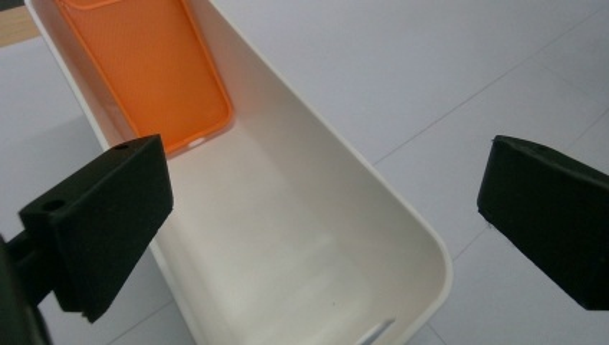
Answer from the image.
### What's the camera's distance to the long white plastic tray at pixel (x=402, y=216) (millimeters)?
138 millimeters

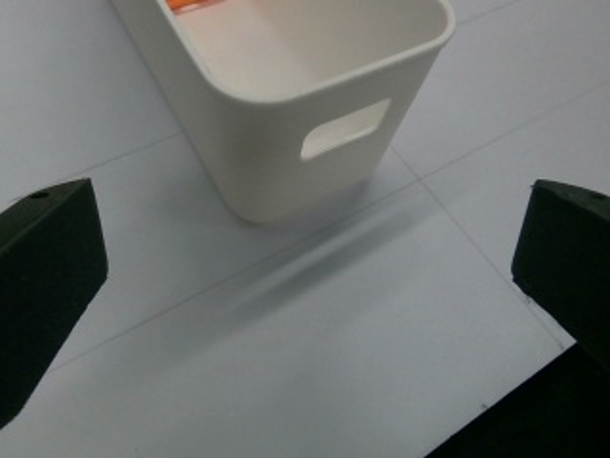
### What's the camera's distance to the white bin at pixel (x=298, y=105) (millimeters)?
131 millimeters

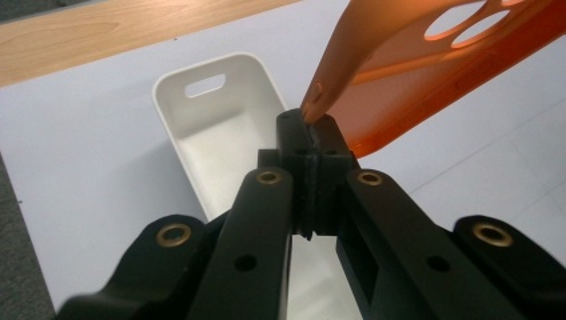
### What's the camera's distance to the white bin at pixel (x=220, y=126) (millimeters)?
324 millimeters

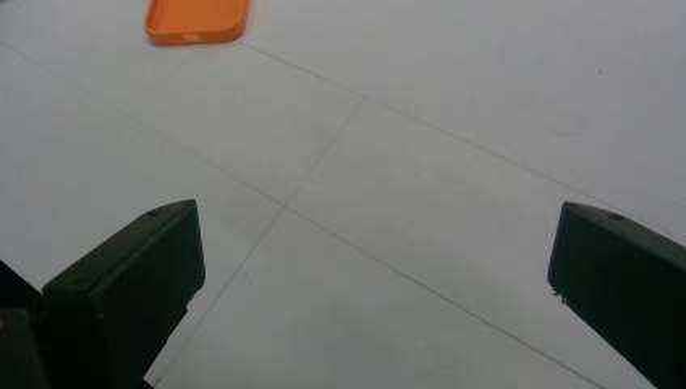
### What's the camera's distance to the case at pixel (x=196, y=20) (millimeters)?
275 millimeters

